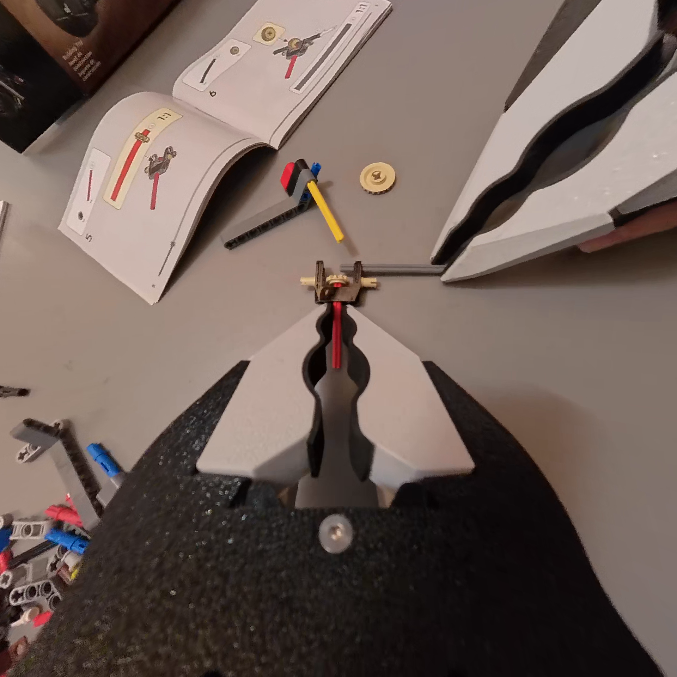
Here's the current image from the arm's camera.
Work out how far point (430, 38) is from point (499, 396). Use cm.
23.7 centimeters

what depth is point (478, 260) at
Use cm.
Approximately 12.7 centimeters.

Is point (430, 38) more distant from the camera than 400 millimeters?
No

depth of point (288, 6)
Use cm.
The camera is 21.7 centimeters from point (288, 6).

